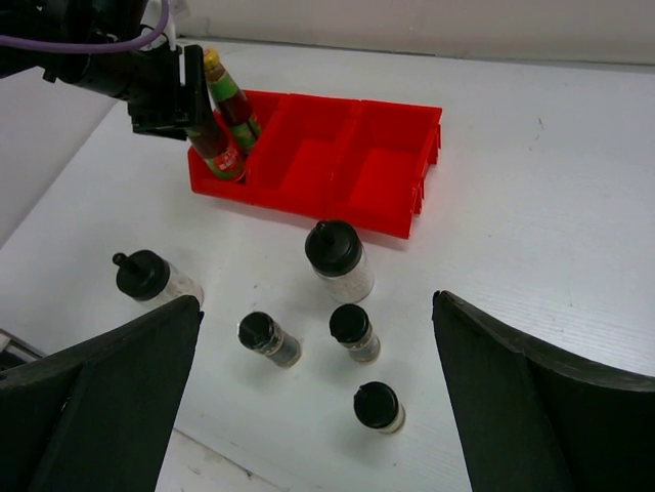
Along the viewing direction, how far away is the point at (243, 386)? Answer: 50.7 centimetres
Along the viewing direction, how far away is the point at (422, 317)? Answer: 49.5 centimetres
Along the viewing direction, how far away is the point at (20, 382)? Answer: 7.2 centimetres
